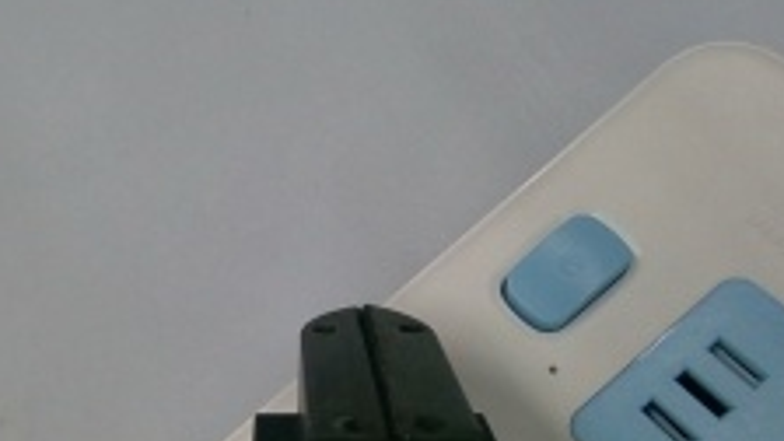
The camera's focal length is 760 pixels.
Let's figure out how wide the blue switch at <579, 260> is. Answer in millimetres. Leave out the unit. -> 11
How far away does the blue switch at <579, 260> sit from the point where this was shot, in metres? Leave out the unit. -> 0.112
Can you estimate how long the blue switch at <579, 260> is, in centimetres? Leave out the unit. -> 1.8
